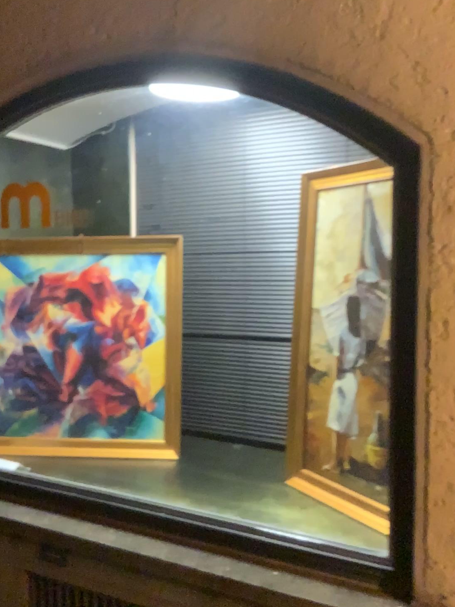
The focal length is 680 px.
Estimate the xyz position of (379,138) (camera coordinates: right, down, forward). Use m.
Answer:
(0.38, -0.41, 1.70)

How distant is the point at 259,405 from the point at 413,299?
1.41 m

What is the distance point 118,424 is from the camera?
281 cm

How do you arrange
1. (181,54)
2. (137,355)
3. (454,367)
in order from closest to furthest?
(454,367) < (181,54) < (137,355)

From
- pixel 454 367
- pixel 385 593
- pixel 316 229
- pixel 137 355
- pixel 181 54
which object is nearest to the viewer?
pixel 454 367

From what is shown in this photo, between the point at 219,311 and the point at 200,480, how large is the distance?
851 mm

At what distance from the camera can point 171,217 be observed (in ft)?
10.2

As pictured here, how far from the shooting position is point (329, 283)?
2313mm

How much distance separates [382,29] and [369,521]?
139 cm

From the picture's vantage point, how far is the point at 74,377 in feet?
9.29

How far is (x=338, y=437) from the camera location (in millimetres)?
2296

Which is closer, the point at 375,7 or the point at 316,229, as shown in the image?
the point at 375,7

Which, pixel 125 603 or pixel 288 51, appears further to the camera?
pixel 125 603

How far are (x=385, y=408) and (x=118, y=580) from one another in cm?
98

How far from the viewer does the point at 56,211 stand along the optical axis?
3239mm

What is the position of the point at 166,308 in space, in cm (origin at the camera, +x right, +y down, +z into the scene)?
(-27, 2, 294)

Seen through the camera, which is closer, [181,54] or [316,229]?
[181,54]

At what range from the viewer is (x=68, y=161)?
332 cm

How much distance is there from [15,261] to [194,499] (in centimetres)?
131

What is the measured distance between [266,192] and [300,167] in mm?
193

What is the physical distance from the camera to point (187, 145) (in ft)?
10.0

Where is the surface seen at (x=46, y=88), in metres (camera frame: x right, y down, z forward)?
(-0.59, -0.70, 2.18)

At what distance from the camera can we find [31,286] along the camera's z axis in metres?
2.85
